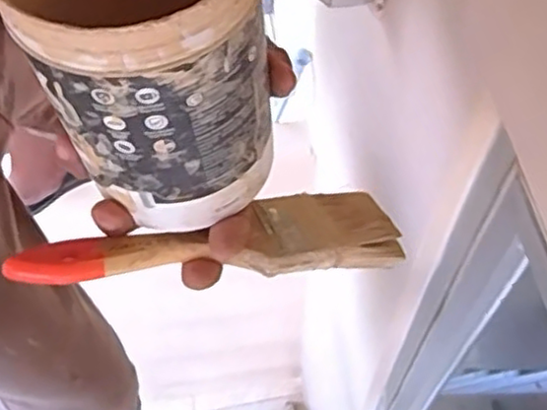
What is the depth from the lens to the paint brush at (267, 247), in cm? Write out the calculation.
Opposite edges: (6, 260), (400, 232)
Real span across the line of sight ~ 21.6 cm
Span in pixels = sqrt((400 - 6)**2 + (260 - 232)**2) = 395 px
Focal length ~ 680 px
Depth = focal length * real span / span in pixels = 680 * 21.6 / 395 = 37.2 cm
